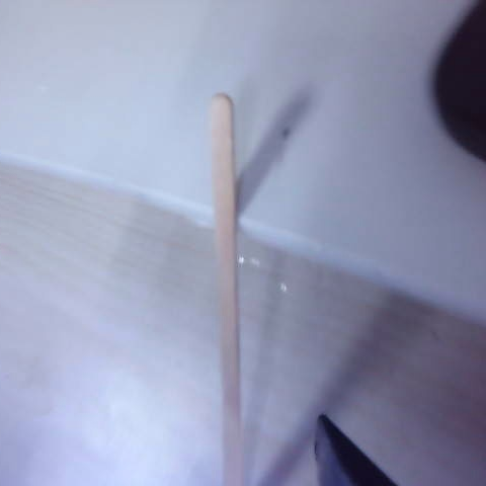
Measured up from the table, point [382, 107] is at 2.3 inches.
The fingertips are 3.0 inches off the table.
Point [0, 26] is 2.3 inches above the table.
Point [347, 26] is 2.3 inches above the table.
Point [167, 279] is 0.0 inches above the table.
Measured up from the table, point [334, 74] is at 2.3 inches.
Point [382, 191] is 2.3 inches above the table.
